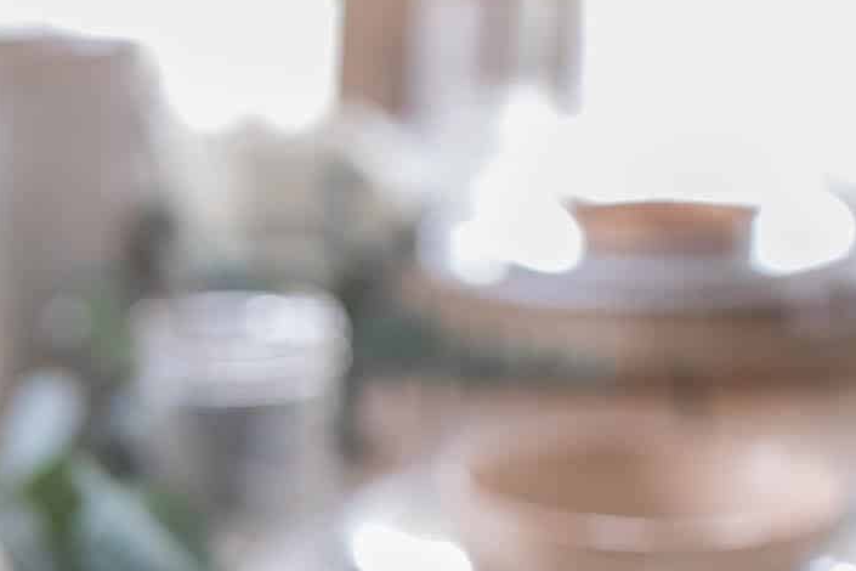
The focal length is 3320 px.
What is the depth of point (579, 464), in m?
1.356
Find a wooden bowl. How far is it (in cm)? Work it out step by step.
Location: (641, 510)
Endpoints: (452, 501), (840, 515)
Span in the image = sqrt((840 - 452)^2 + (515 - 501)^2) = 388 px
True span: about 15.4 cm
Distance from the camera = focal length * true span / span in the image = 3320 * 15.4 / 388 = 131.8 cm
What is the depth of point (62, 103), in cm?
154.9
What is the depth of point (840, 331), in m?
1.818
